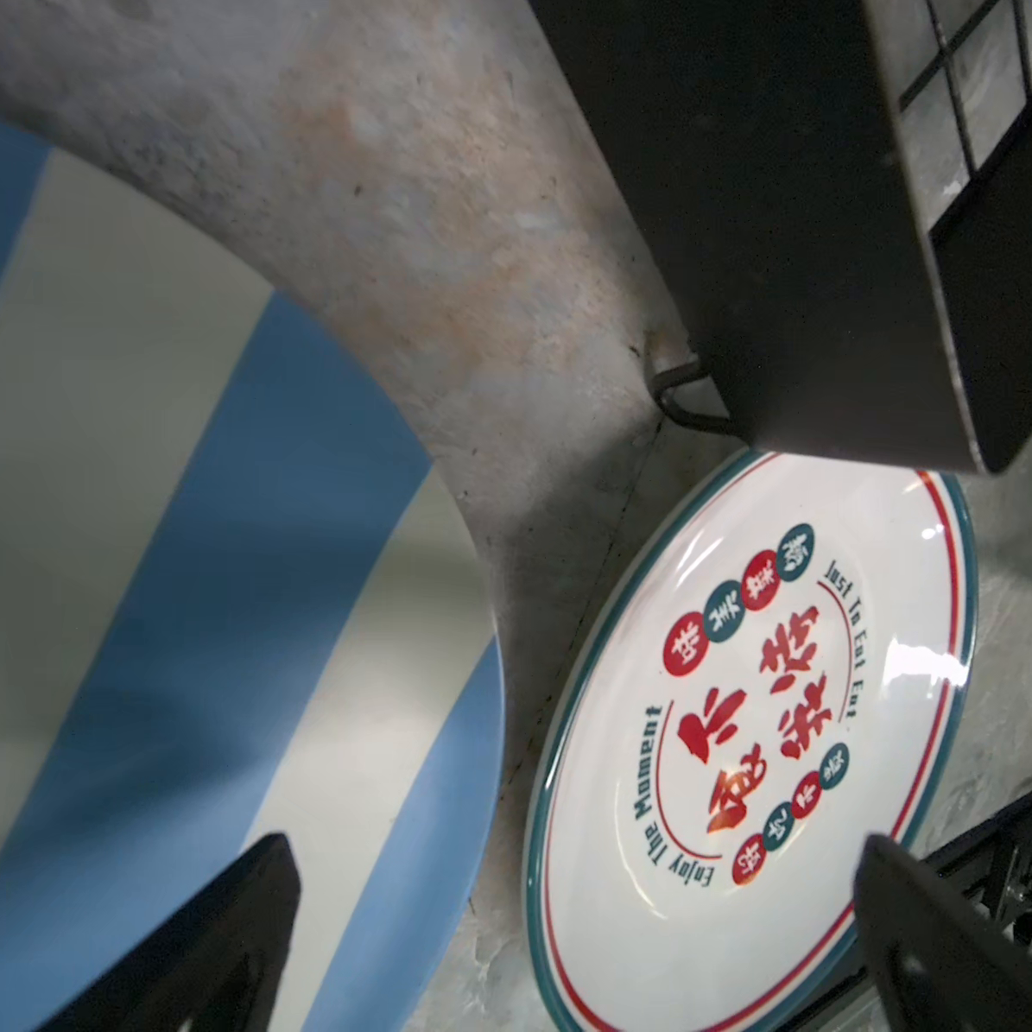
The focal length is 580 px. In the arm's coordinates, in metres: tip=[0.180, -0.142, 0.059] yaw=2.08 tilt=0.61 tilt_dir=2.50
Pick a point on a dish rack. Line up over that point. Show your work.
Dish rack: at (790, 219)
Going straight down, the gripper lands at: (463, 711)
Gap right in the image: about 0.031 m
Gap up in the image: about 0.092 m
Image right, in the arm's axes = (cos(yaw), sin(yaw)) = (cos(2.08), sin(2.08)) = (-0.487, 0.873)
Image up, in the arm's axes = (-sin(yaw), cos(yaw)) = (-0.873, -0.487)
Move = gap right * image right + gap up * image up = 0.031 * (-0.487, 0.873) + 0.092 * (-0.873, -0.487) = (-0.095, -0.018) m
Goal = tip + move = (0.180, -0.142) + (-0.095, -0.018) = (0.085, -0.160) m
Length of the move = sqrt((-0.095)^2 + (-0.018)^2) = 0.097 m
Lined up to begin with (within 0.02 m)? 0.097 >= 0.02, so no
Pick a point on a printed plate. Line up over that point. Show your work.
Printed plate: at (743, 739)
Going straight down, the gripper lands at: (463, 711)
Gap right in the image: about 0.097 m
Gap up in the image: about -0.039 m
Image right, in the arm's axes = (cos(yaw), sin(yaw)) = (cos(2.08), sin(2.08)) = (-0.487, 0.873)
Image up, in the arm's axes = (-sin(yaw), cos(yaw)) = (-0.873, -0.487)
Move = gap right * image right + gap up * image up = 0.097 * (-0.487, 0.873) + (-0.039) * (-0.873, -0.487) = (-0.013, 0.104) m
Goal = tip + move = (0.180, -0.142) + (-0.013, 0.104) = (0.167, -0.038) m
Length of the move = sqrt((-0.013)^2 + 0.104^2) = 0.105 m
Lined up to begin with (within 0.02 m)? 0.105 >= 0.02, so no
